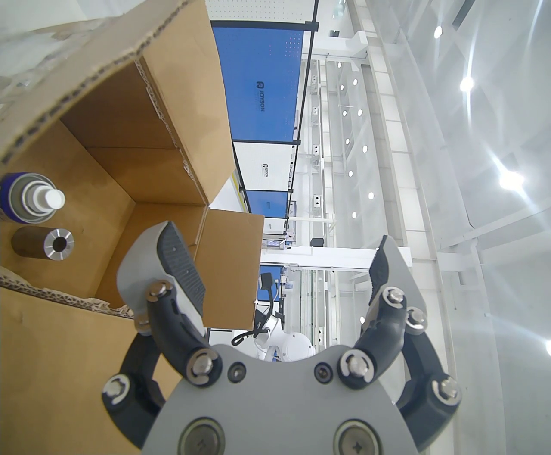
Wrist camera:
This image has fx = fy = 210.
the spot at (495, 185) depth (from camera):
11 ft
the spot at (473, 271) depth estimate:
13 ft
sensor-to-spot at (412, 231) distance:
15 ft
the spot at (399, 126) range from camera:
17 ft
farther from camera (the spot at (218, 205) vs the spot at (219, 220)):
the spot at (218, 205)
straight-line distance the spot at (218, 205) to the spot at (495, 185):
16 ft
